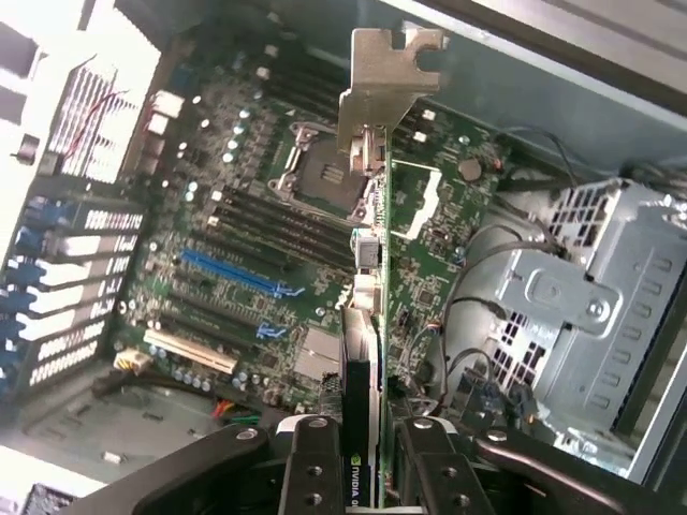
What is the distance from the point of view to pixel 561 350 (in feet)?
1.037

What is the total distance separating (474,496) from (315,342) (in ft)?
1.056

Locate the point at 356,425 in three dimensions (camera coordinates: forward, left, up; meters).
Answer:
(0.127, -0.004, -0.049)

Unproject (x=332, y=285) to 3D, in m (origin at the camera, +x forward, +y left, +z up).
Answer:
(0.391, 0.010, -0.022)

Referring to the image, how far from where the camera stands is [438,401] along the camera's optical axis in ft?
1.195

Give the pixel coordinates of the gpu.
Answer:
(365, 323)

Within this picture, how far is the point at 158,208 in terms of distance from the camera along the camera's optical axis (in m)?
0.385

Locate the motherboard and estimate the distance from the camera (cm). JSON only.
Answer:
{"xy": [259, 161], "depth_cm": 37.7}

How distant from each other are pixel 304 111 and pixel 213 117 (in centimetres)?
8.2

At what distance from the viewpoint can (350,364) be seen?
130 millimetres

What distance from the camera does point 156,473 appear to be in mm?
82

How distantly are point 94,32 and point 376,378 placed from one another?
25.7 centimetres

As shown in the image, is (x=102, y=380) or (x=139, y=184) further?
(x=139, y=184)

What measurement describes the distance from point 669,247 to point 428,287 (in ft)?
0.608

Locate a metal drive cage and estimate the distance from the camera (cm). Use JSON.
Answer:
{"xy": [580, 311], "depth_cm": 31.3}

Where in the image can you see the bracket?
(385,81)

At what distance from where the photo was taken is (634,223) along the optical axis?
30.7 centimetres

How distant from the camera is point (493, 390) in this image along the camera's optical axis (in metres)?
0.307

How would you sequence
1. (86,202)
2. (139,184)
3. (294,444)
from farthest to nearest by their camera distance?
(139,184), (86,202), (294,444)

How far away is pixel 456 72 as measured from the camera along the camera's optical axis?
30.3 centimetres

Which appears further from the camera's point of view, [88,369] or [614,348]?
[88,369]
